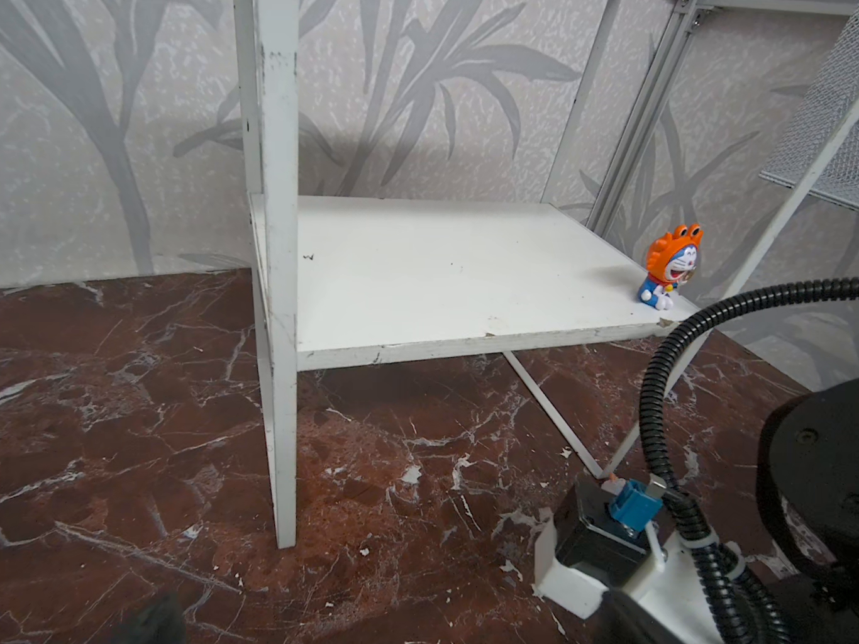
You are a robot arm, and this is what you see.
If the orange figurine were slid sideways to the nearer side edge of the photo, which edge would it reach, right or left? Right.
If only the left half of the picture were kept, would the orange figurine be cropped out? Yes.
